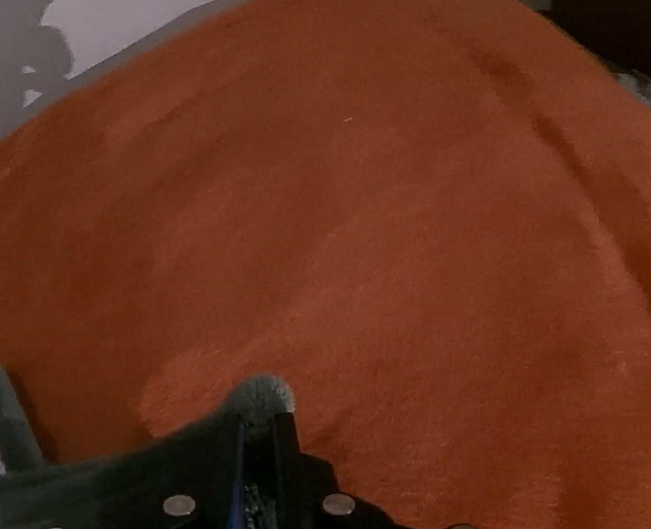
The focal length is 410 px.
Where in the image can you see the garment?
(8, 508)

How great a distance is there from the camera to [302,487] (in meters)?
0.084

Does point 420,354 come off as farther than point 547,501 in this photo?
Yes

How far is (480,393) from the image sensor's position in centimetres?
16.1

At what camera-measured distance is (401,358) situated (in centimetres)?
18.0

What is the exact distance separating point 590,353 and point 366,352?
0.360ft

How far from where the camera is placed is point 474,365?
169mm

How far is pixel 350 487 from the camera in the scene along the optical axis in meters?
0.149

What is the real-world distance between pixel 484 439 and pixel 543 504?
0.040 m

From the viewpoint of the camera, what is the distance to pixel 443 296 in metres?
0.193

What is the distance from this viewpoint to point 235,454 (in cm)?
9.2

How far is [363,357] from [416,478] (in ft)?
0.201

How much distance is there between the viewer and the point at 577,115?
0.786ft

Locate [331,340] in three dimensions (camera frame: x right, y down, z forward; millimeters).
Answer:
(3, 37, 194)

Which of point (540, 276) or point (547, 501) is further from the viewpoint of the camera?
point (540, 276)

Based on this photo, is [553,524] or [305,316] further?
[305,316]

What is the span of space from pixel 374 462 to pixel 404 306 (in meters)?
0.076

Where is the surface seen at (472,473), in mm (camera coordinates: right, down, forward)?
(64, 81, 142)
